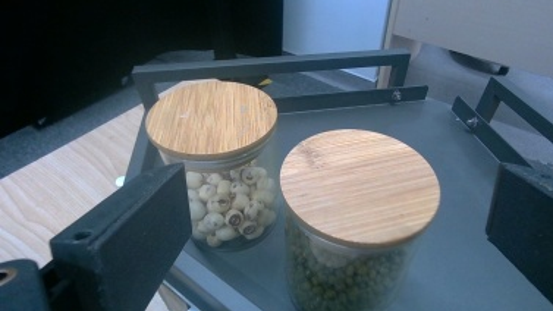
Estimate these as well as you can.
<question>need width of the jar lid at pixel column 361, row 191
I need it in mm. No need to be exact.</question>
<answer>59 mm</answer>
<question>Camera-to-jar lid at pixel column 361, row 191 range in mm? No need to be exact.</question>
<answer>118 mm</answer>
